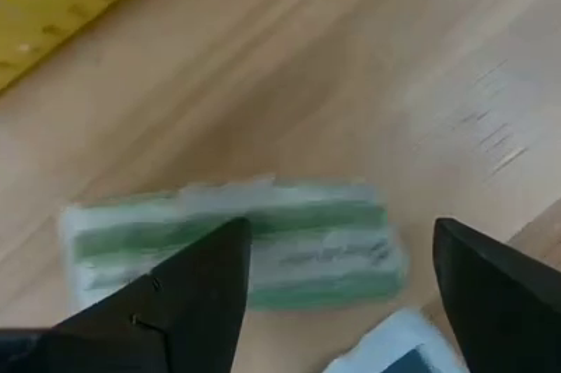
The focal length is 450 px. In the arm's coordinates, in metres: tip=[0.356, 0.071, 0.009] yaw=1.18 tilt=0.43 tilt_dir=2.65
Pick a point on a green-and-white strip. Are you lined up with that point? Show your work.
Green-and-white strip: at (312, 233)
Where the gripper would land: (341, 242)
Offset right in the picture ≈ -0.007 m
Offset up in the picture ≈ 0.002 m
Picture right, in the arm's axes = (cos(yaw), sin(yaw)) = (cos(1.18), sin(1.18)) = (0.381, 0.925)
Picture up, in the arm's axes = (-sin(yaw), cos(yaw)) = (-0.925, 0.381)
Move = offset right × picture right + offset up × picture up = -0.007 × (0.381, 0.925) + 0.002 × (-0.925, 0.381) = (-0.005, -0.006) m
Goal = tip + move = (0.356, 0.071) + (-0.005, -0.006) = (0.351, 0.065) m
Distance to move = √((-0.005)² + (-0.006)²) = 0.008 m
Lined up (within 0.02 m)? 0.008 < 0.02, so yes
